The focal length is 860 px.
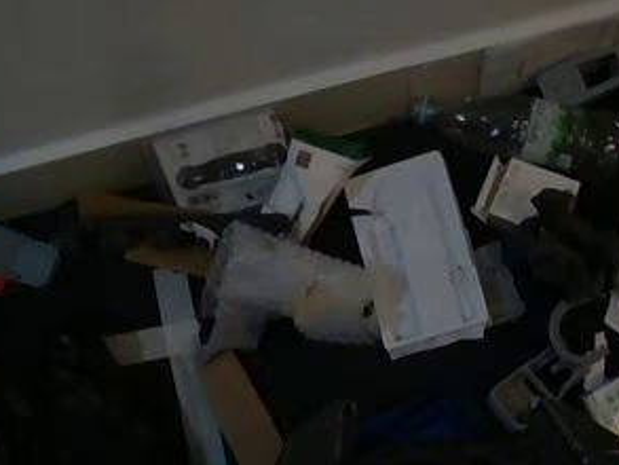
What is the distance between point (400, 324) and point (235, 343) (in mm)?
130

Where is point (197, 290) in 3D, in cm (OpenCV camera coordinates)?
(-8.9, 4.8, 70.3)

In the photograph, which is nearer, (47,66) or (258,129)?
(47,66)

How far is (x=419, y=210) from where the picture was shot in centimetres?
68.5

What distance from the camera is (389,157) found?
71.8cm

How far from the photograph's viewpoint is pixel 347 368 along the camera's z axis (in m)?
0.660

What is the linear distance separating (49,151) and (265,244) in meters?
0.185

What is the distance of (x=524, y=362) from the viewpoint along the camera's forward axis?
63.6 centimetres

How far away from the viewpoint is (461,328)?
64.2cm

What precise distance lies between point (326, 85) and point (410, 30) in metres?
0.077

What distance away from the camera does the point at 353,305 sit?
25.11 inches

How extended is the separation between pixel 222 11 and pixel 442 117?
215 mm

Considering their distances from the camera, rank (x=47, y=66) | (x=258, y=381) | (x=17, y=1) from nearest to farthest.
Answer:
(x=17, y=1), (x=47, y=66), (x=258, y=381)

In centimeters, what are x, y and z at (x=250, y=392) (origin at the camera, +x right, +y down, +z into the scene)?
(-4.5, 12.4, 66.2)

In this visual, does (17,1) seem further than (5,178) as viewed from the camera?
No

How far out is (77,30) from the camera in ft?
1.884

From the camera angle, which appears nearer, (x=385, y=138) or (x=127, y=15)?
(x=127, y=15)

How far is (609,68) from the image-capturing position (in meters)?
0.696

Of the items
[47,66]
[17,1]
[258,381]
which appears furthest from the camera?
[258,381]

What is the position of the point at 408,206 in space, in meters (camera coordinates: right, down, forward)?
(0.080, -0.020, 0.686)

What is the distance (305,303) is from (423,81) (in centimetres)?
20.4

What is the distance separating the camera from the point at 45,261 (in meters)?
0.719

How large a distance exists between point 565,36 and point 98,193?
1.305ft
